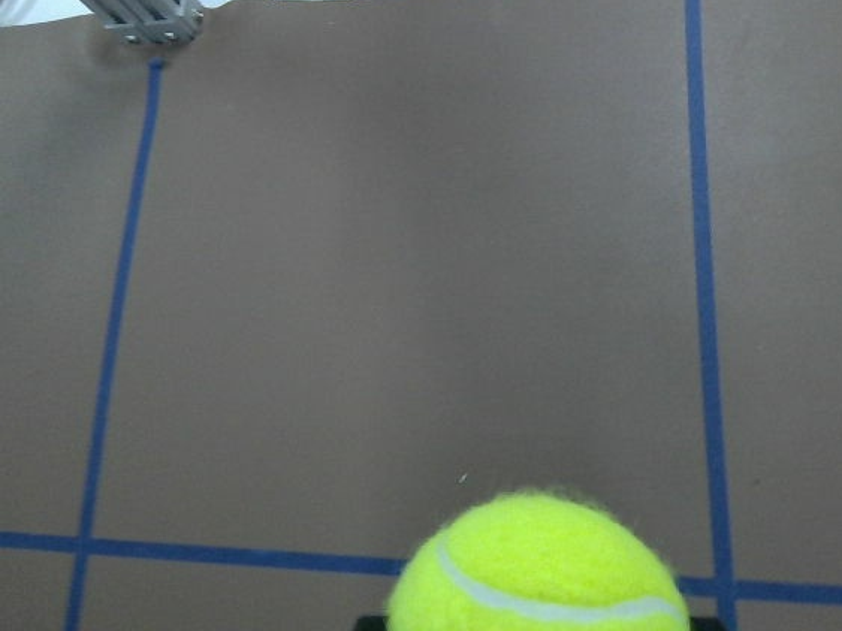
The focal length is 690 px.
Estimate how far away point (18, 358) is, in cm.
50.1
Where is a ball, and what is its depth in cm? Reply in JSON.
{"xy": [533, 559], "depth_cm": 12.9}
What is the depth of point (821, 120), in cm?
45.2
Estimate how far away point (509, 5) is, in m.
0.520
